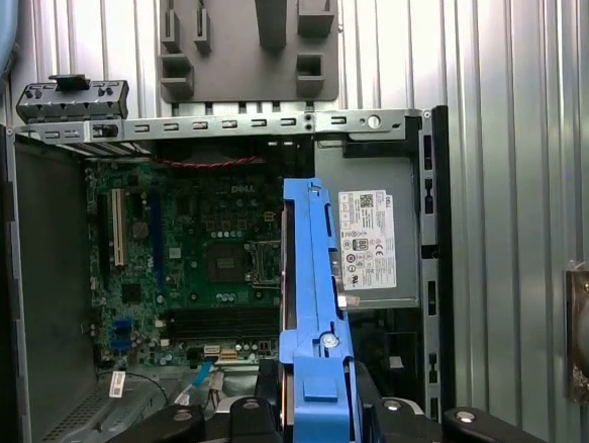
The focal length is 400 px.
the spot at (265, 85) depth beyond the spot at (310, 296): 31.2 cm
straight-line distance the spot at (534, 291) to the spot at (55, 104): 54.5 cm
the spot at (534, 291) vs the spot at (55, 104) closest: The spot at (55, 104)
spatial distance the spot at (265, 85) to the spot at (348, 67): 10.1 cm
measured distance the spot at (155, 306) to the spot at (479, 321): 38.3 cm
the spot at (155, 306) range from camera: 45.0 cm
depth to the spot at (479, 321): 48.0 cm
